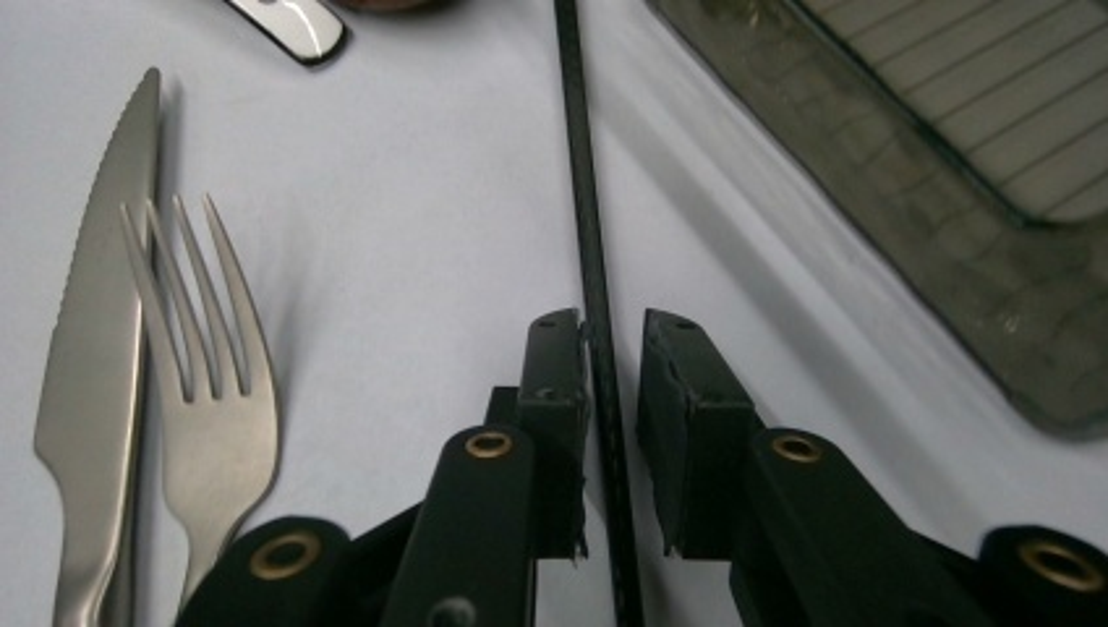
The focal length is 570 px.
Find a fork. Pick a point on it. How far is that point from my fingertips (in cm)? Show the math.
Where the fingertips would meet: at (598, 347), depth ≈ 11.2 cm
Fork: at (220, 437), depth ≈ 11.3 cm
Forward = object depth - fingertip depth = 11.3 - 11.2 = 0.1 cm
Right of the fingertips ≈ -7.6 cm
Down from the fingertips ≈ 1.8 cm
Straight-line distance = √(forward² + right² + down²) = √(0.1² + (-7.6)² + 1.8²) = 7.8 cm
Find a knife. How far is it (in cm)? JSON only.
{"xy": [90, 403], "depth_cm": 11.5}
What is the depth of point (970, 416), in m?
0.109
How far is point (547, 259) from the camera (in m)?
0.127
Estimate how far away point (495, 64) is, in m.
0.149
